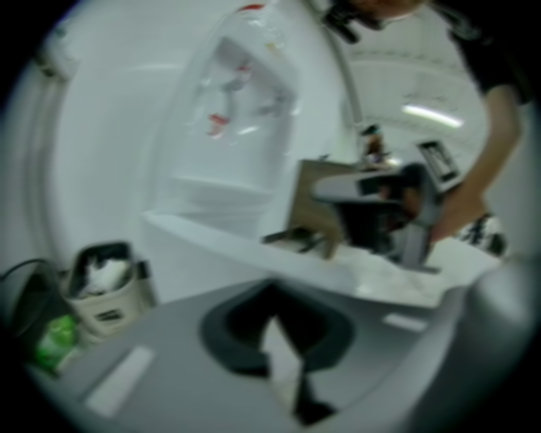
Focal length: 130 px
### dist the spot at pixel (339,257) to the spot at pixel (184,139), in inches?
48.6

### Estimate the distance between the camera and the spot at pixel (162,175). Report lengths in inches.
5.8

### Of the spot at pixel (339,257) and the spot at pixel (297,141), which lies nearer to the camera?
spot at pixel (297,141)

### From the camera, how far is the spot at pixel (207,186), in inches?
7.5

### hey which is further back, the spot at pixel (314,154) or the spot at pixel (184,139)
spot at pixel (314,154)

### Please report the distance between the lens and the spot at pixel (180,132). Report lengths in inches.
6.0

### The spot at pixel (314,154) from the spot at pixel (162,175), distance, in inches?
48.8

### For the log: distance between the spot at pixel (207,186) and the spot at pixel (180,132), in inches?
3.9

